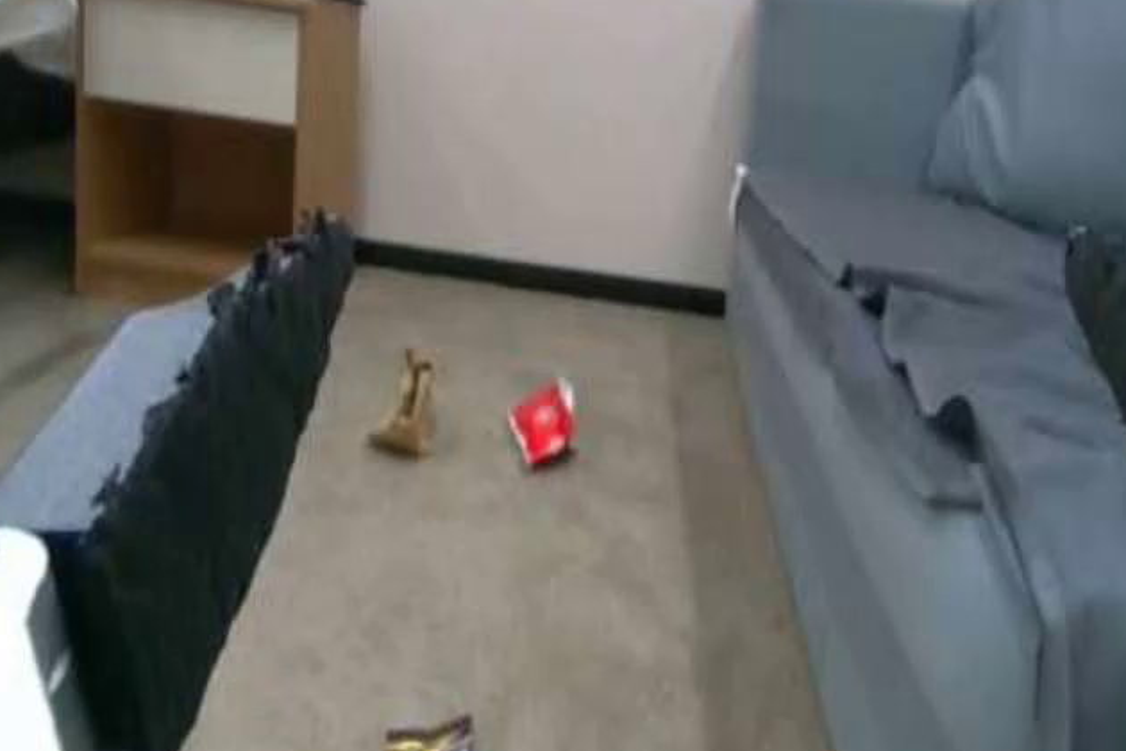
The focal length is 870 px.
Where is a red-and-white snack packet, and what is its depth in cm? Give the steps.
Position in the image: (544, 424)
Edges: (513, 436), (574, 414)
Apparent size = sqrt((574 - 513)**2 + (436 - 414)**2) = 65 px
Actual size ~ 9.7 cm
Depth = focal length * actual size / apparent size = 870 * 9.7 / 65 = 129.8 cm
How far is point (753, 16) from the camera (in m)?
1.863
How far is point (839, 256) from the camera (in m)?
0.957
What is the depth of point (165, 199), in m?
1.767
